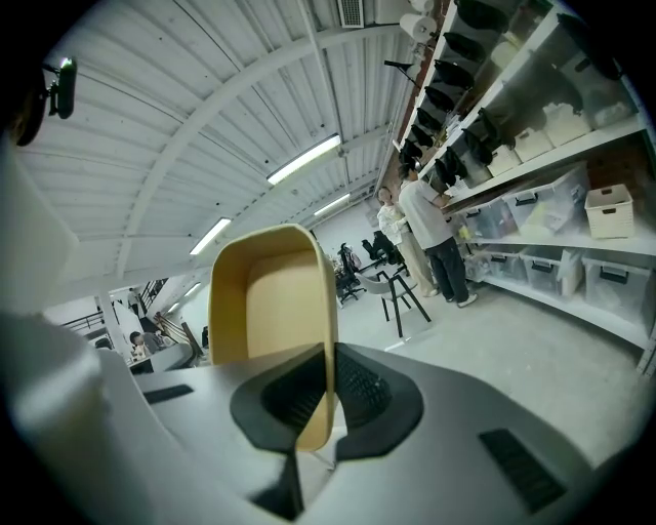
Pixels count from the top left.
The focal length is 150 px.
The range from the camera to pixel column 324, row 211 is 503.2 cm.
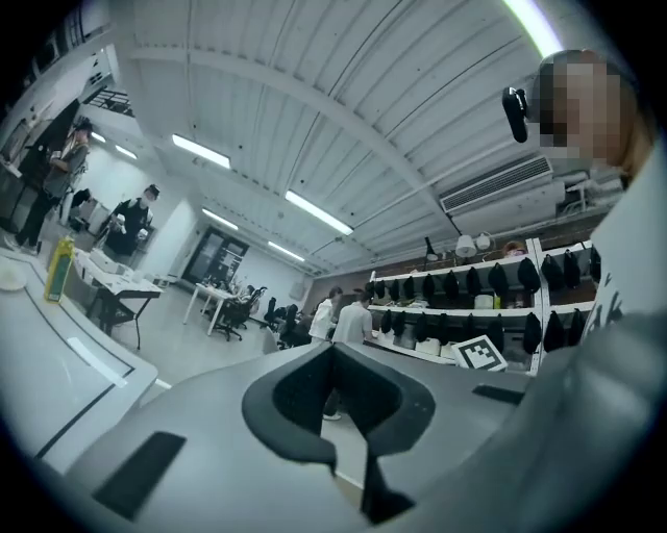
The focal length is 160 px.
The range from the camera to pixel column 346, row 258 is 485.7 cm.
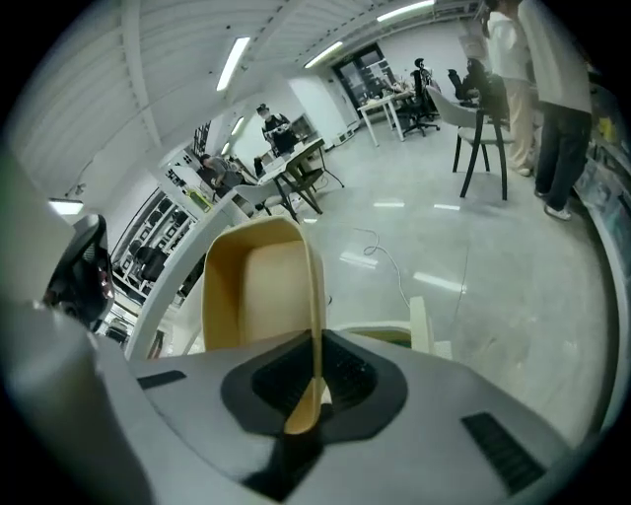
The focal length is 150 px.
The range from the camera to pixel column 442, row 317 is 56.3 cm.
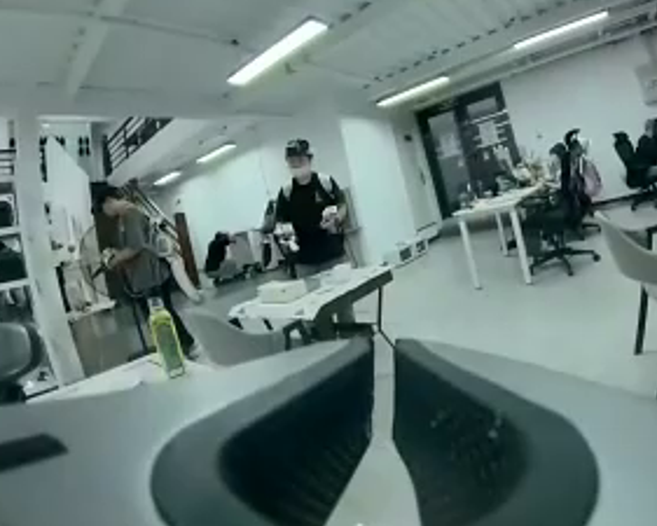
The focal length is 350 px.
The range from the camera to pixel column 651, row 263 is 100.3 cm.
